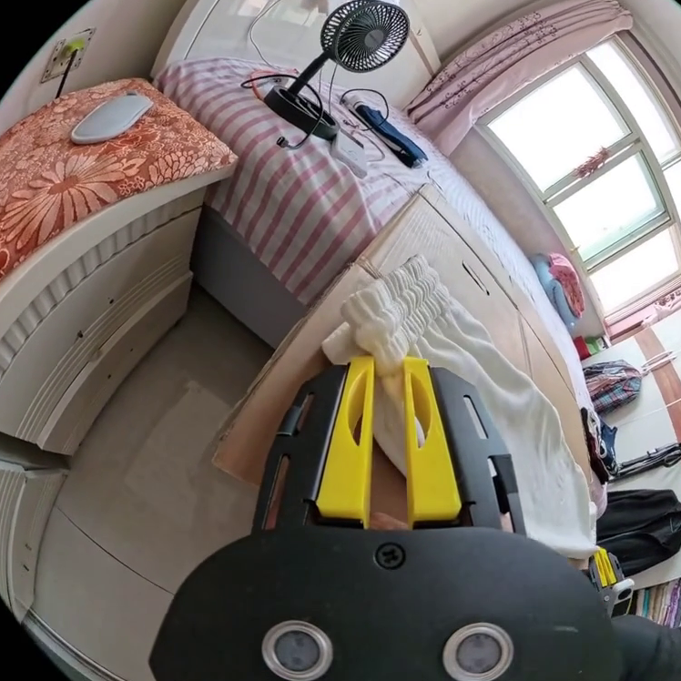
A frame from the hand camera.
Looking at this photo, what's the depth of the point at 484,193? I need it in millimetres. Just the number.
2295
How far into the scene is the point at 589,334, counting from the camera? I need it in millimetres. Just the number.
2595
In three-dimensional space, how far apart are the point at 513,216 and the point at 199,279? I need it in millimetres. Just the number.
3068
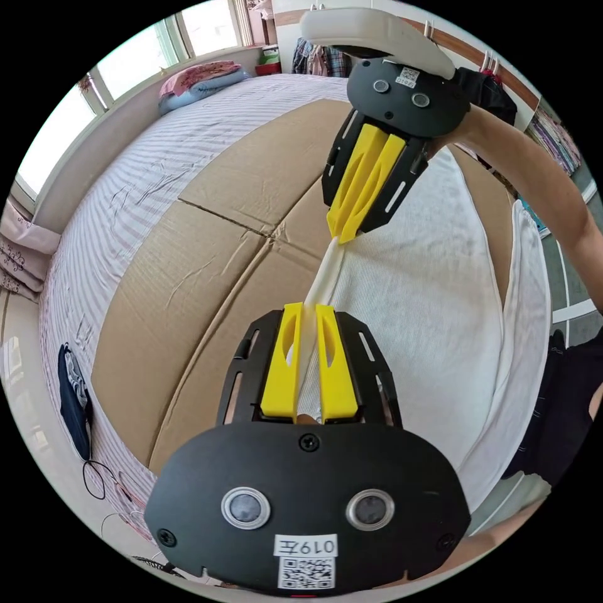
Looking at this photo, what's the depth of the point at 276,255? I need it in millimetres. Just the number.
267
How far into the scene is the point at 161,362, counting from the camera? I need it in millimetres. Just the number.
242
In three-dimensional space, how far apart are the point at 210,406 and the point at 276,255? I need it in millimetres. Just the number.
255
